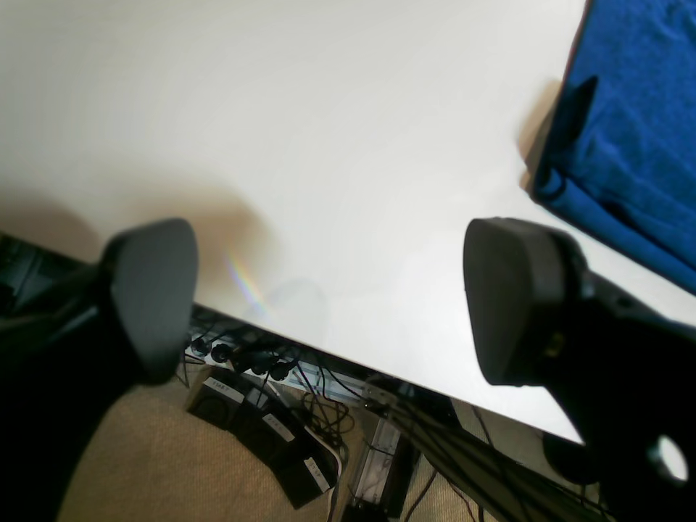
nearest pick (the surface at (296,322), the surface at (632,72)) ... the surface at (296,322)
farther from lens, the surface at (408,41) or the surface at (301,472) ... the surface at (301,472)
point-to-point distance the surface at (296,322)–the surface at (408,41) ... 15 cm
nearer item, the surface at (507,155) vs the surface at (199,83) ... the surface at (199,83)
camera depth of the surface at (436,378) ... 19 cm
